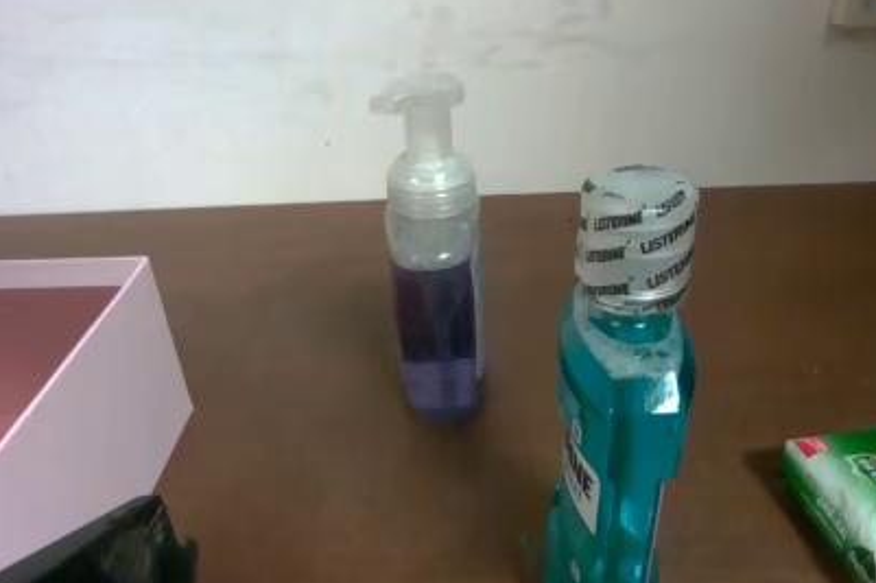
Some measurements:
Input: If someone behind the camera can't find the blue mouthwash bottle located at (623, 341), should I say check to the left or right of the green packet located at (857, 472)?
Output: Left.
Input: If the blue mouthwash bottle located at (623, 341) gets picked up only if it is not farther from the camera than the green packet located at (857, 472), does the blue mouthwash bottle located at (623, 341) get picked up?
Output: Yes.
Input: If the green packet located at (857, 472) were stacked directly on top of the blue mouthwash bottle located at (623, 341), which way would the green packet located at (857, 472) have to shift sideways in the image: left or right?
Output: Left.
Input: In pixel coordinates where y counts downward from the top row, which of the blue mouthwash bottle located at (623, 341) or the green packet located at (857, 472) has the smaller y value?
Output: The blue mouthwash bottle.
